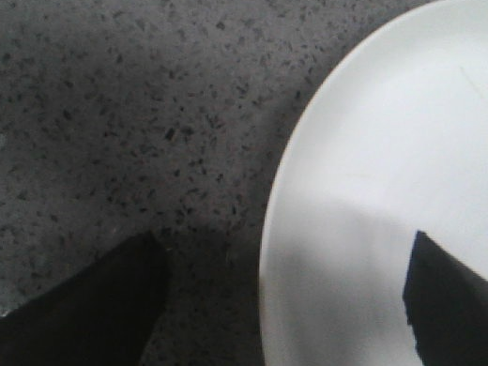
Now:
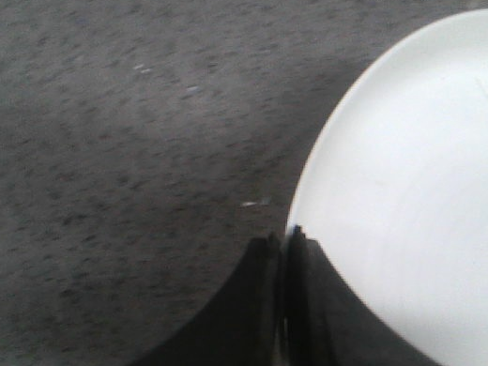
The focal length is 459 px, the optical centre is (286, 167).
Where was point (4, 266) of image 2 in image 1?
[79, 183]
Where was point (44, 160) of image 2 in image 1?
[143, 46]
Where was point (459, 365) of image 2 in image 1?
out of view
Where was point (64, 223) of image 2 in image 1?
[162, 137]
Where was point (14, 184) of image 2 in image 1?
[102, 72]
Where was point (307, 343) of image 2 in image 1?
on the gripper
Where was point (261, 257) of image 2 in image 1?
on the gripper
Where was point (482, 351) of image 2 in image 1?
out of view
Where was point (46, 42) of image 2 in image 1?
out of view
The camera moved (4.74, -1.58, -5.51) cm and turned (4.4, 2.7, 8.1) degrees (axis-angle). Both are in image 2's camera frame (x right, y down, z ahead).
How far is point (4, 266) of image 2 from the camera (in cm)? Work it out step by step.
Same point in image 1: (79, 183)
Lens distortion: small
Without the rotation = (79, 183) rotated by (-4.4, -2.7, -8.1) degrees = (58, 251)
Shift in x = 58 − 4 = 54 px
Pixels from centre = 58 − 286 = -228 px
Depth = (focal length × move right − pixels from centre × move ahead) ÷ shift = (459 × 4.74 − (-228) × (-5.51)) ÷ 54 = (2175.66 − 1256.28) ÷ 54 = 919.38 ÷ 54 = 17.0 cm
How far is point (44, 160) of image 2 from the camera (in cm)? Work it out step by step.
Same point in image 1: (143, 46)
Lens distortion: small
Without the rotation = (143, 46) rotated by (-4.4, -2.7, -8.1) degrees = (108, 104)
Shift in x = 108 − 44 = 64 px
Pixels from centre = 108 − 286 = -178 px
Depth = (focal length × move right − pixels from centre × move ahead) ÷ shift = (459 × 4.74 − (-178) × (-5.51)) ÷ 64 = (2175.66 − 980.78) ÷ 64 = 1194.88 ÷ 64 = 18.7 cm
